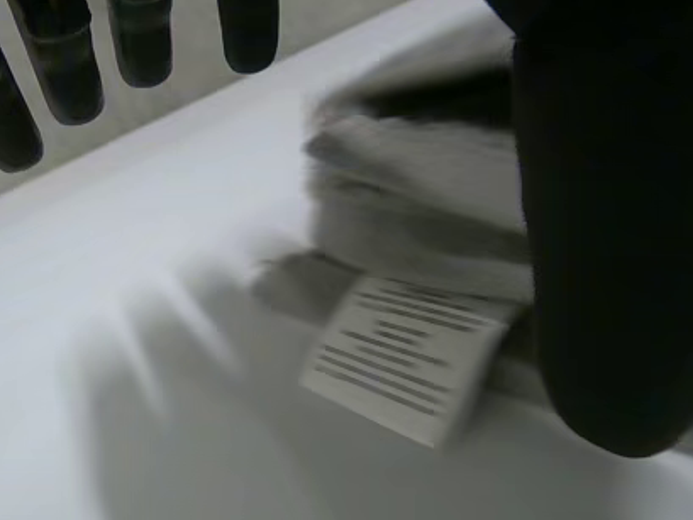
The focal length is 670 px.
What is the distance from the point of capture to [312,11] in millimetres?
663

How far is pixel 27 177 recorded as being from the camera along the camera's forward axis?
0.57 m

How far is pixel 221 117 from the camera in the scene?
0.53m

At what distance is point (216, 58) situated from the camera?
2.060 ft

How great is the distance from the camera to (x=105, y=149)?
1.864 ft

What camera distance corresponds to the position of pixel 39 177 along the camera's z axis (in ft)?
1.85

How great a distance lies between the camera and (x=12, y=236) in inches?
17.41

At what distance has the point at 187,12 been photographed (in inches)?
23.97

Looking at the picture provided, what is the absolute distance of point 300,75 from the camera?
0.57 meters
